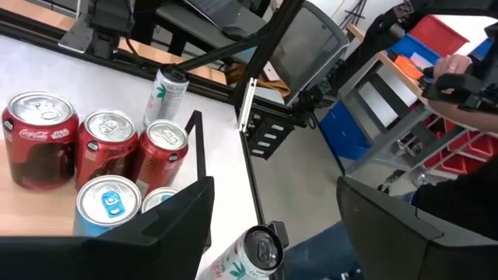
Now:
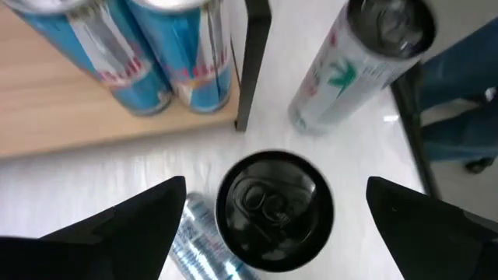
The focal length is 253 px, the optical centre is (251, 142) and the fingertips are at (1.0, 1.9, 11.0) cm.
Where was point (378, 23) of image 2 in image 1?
[258, 248]
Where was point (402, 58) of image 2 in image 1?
[268, 269]
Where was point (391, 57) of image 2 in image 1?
[262, 269]
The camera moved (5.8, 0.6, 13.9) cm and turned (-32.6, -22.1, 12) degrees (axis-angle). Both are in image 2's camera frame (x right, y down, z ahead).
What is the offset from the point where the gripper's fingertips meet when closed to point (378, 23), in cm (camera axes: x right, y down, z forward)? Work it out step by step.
Same point in image 1: (258, 248)
Lens distortion: small
Without the rotation = (258, 248) rotated by (32.6, 22.1, -12) degrees = (368, 85)
Shift in y = 85 - 23 = 62 px
Pixels from centre = 85 - 142 = -57 px
Depth = (focal length · move down - pixels from centre · move ahead) / shift = (253 · 0.6 - (-57) · 13.9) / 62 = (151.8 - (-792.3)) / 62 = 944.1 / 62 = 15.2 cm
Right of the camera ≈ 7.8 cm
Down from the camera ≈ -7.2 cm
Offset = (right, down, depth) - fingertips = (7.8, -7.2, 15.2) - (1.0, 1.9, 11.0) = (6.8, -9.1, 4.2) cm
Would closing now pinch that exact spot? no
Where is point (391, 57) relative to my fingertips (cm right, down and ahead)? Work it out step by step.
Same point in image 1: (262, 269)
Lens distortion: too large to triangulate
Depth ≈ 13.8 cm
Right of the camera = (x - centre x) · depth / focal length = (391 - 251) · 13.8 / 253 = 7.6 cm
Down from the camera = (y - centre y) · depth / focal length = (57 - 142) · 13.8 / 253 = -4.6 cm
Offset = (right, down, depth) - fingertips = (7.6, -4.6, 13.8) - (1.0, 1.9, 11.0) = (6.6, -6.5, 2.8) cm
Would closing now pinch that exact spot? no
